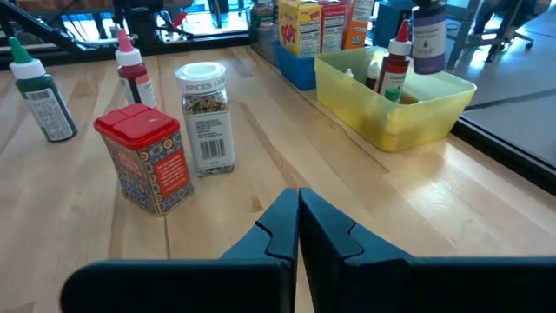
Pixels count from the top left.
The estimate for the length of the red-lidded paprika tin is 0.098 meters.
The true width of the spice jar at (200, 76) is 0.041 meters.
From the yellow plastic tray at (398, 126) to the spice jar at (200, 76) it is 0.214 meters.
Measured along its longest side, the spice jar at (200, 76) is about 0.111 meters.
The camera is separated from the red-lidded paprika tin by 0.221 meters.
